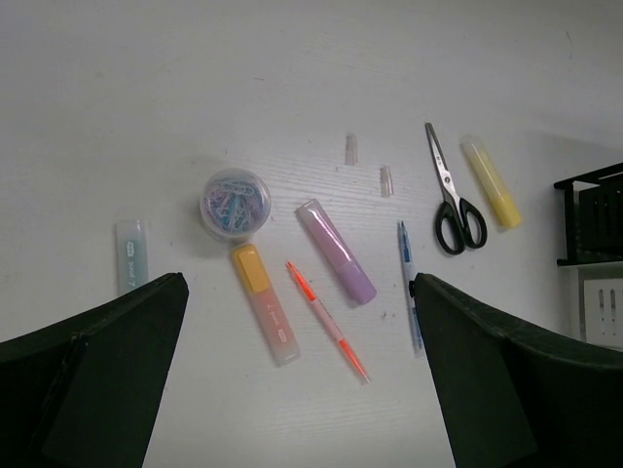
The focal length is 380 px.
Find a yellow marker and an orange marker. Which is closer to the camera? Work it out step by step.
Yellow marker: pixel (502, 204), depth ≈ 44.6 cm
Orange marker: pixel (318, 307), depth ≈ 37.6 cm
Comparison: 37.6 < 44.6
Closer to the camera: orange marker
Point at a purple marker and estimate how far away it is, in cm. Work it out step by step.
Pixel: (312, 214)
Edges: (305, 204), (368, 301)
Size in pixels = √((368 − 305)² + (301 − 204)²) = 116 px
Physical size ≈ 11.6 cm
Depth = focal length × physical size / size in pixels = 380 × 11.6 / 116 = 38.0 cm
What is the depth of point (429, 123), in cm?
44.7
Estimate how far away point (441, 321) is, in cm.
12.0
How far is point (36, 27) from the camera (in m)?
0.340
